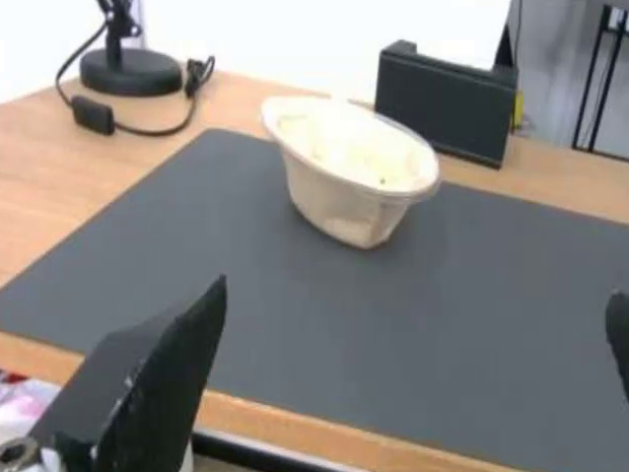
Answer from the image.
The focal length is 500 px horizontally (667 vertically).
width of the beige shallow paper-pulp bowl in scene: 145 millimeters
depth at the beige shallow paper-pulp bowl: 440 millimeters
